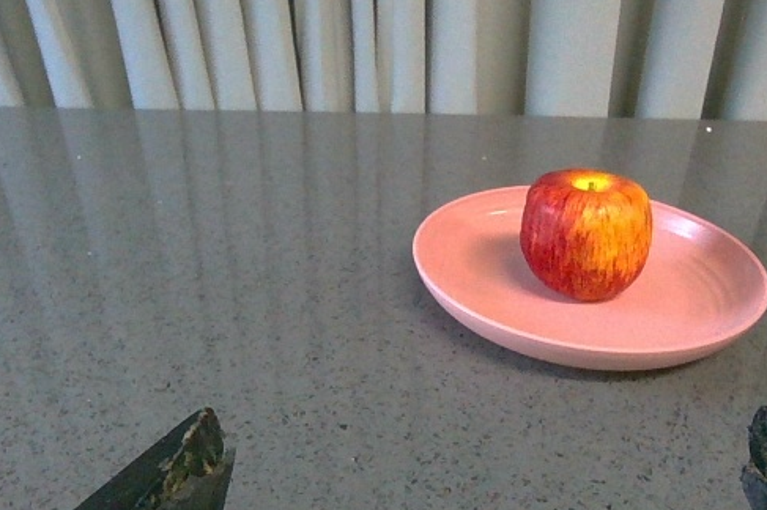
I'm about to grab the apple. How wide is it? In inches, please. Around 2.7in
please estimate depth for the plate
In inches, please. Around 14.0in
How far away from the viewer does the apple sit? In inches, please. Around 12.5in
